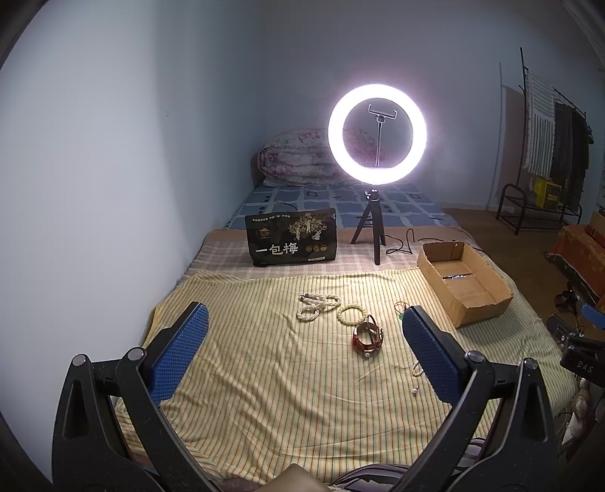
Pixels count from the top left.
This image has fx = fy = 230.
**What's the depth of the spot at pixel (206,369) in this frame in cm?**
It's 34.4 centimetres away.

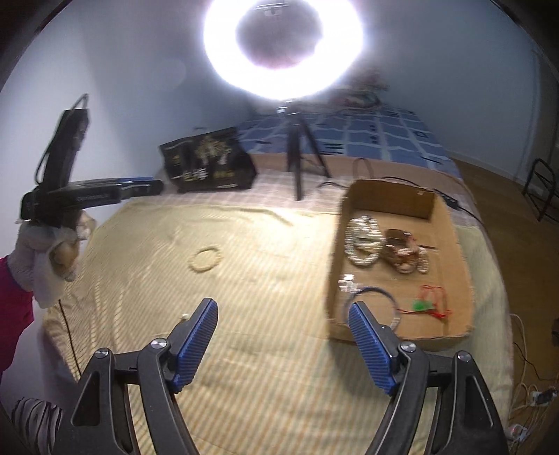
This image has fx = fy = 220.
**What's the depth of the spot at pixel (103,177) in this frame in cm?**
It's 46.5 centimetres away.

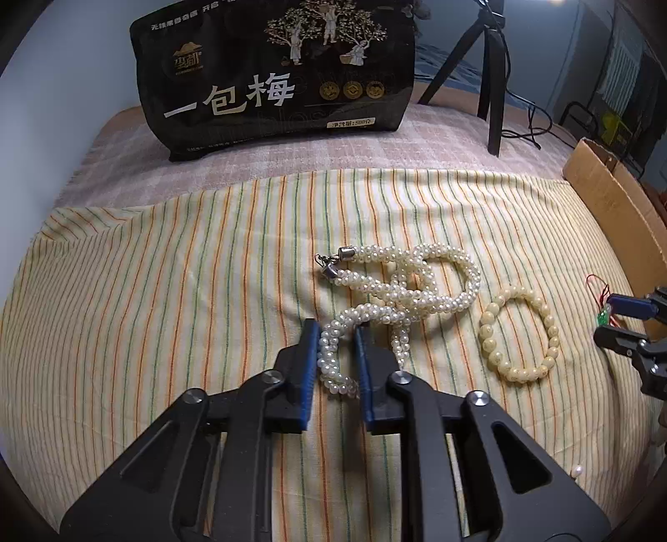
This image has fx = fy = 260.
**What's the depth of the spot at pixel (378,431) in this frame in cm?**
It's 6.4 centimetres away.

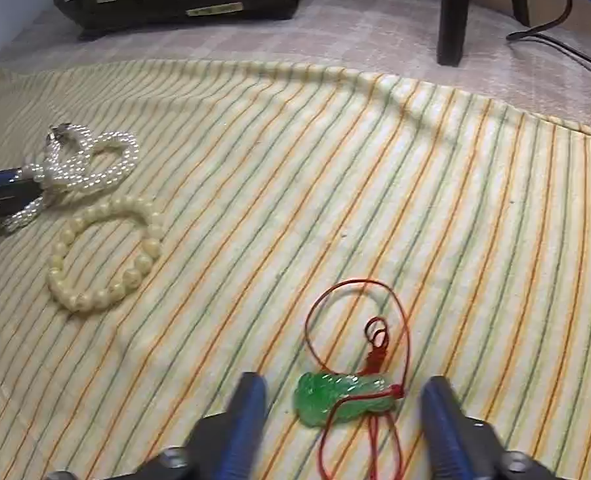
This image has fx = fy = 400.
**What's the depth of the spot at pixel (369,345) in this frame in cm?**
It's 12.3 centimetres away.

